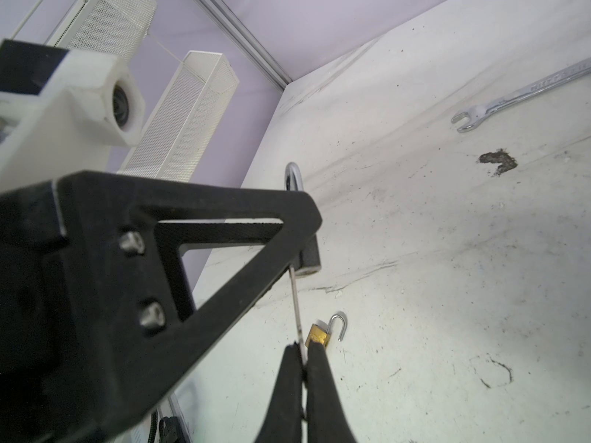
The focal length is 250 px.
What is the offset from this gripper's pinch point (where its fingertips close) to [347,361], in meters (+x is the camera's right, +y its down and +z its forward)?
(0.051, 0.086, 0.161)

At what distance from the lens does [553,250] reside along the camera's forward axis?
178 mm

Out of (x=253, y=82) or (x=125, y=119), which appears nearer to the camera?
(x=125, y=119)

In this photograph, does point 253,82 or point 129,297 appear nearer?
point 129,297

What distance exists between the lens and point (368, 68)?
433 millimetres

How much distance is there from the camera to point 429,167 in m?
0.28

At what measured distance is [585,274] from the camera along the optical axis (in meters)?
0.16

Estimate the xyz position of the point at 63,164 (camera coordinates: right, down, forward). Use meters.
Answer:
(-0.095, -0.022, 0.104)

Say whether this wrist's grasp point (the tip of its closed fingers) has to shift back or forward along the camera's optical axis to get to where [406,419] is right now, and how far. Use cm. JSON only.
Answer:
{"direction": "forward", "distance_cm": 10.8}

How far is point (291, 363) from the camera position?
0.08 metres

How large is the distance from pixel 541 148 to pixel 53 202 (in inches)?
12.35

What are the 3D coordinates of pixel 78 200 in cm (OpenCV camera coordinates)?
(-5.9, -0.5, 6.9)

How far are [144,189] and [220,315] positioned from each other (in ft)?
0.14

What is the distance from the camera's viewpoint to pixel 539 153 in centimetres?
20.6

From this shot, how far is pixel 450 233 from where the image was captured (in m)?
0.23

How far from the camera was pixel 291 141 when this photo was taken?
0.53 m

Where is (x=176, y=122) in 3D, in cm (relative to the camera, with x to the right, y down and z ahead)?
(-25.8, -20.3, 54.3)

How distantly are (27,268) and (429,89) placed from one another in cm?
39.3

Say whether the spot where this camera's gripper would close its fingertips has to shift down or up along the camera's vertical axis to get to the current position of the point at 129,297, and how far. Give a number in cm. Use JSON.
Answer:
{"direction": "up", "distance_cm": 2.9}

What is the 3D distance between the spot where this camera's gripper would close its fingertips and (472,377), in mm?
168

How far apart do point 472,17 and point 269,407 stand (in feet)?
1.49

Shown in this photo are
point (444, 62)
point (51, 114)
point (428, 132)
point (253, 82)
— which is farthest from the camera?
point (253, 82)

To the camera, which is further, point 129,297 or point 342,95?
point 342,95

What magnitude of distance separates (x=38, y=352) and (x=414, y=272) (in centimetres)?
25.6

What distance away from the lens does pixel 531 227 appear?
0.19 meters

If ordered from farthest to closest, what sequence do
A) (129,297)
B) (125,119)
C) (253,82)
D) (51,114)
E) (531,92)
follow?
(253,82) → (531,92) → (125,119) → (51,114) → (129,297)

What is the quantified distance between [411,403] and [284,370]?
18.6 centimetres
